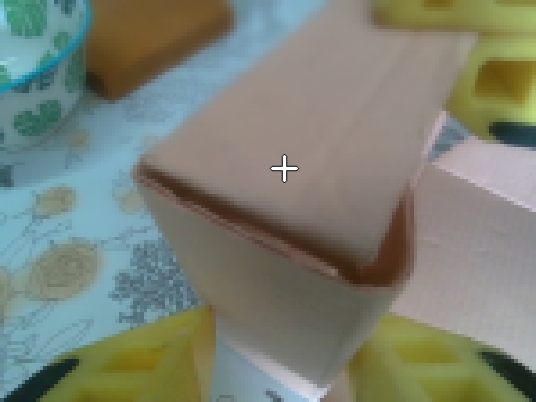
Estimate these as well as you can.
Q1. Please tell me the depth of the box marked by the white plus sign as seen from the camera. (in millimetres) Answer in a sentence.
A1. The depth of the box marked by the white plus sign is 46 mm.

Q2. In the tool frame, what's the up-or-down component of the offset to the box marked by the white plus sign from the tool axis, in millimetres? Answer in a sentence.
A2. According to the wrist camera, the box marked by the white plus sign sits relative to the claw's center line at 56 mm up.

